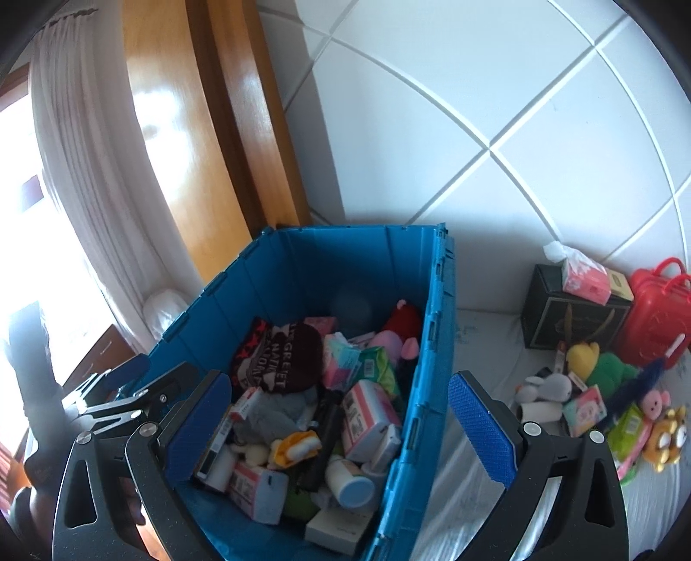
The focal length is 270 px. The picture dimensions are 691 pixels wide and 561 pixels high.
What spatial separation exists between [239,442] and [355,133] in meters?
0.649

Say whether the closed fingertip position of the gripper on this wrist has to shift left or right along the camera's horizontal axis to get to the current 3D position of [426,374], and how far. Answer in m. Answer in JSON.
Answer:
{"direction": "right", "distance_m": 0.080}

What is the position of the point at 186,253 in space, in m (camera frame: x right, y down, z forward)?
(-0.706, -0.192, 1.063)

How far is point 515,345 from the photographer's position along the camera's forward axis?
1.815 feet

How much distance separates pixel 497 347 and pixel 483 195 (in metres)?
0.364

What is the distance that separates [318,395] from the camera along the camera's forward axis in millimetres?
442

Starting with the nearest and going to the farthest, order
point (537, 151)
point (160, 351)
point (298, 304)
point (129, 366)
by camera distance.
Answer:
point (129, 366), point (160, 351), point (537, 151), point (298, 304)

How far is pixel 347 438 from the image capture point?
0.362 metres

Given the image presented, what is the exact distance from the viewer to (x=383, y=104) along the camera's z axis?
44.7cm

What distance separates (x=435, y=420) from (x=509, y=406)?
367 millimetres

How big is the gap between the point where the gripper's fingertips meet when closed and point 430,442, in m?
0.134

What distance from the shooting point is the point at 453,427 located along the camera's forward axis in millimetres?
445

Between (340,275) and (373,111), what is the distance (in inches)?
15.21

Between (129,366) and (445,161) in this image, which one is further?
(445,161)

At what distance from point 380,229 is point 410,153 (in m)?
0.189

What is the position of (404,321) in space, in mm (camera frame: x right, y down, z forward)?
(136, 57, 558)

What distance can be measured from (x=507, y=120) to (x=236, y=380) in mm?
726

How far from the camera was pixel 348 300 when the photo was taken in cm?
65.5

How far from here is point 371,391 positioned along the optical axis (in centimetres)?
40.4

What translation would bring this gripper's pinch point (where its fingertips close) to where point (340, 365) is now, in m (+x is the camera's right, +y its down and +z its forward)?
(-0.001, 0.083, 0.309)

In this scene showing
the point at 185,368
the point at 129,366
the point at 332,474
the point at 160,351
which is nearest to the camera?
the point at 185,368

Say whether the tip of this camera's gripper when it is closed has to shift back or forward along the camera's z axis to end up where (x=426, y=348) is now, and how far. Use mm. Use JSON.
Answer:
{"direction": "forward", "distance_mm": 129}

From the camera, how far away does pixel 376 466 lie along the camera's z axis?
1.057ft

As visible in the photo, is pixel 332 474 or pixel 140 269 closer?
pixel 332 474

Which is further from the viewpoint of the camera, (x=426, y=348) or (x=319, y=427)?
(x=319, y=427)

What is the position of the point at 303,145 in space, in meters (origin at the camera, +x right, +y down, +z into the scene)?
(-0.090, -0.364, 0.571)

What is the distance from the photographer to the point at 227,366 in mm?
470
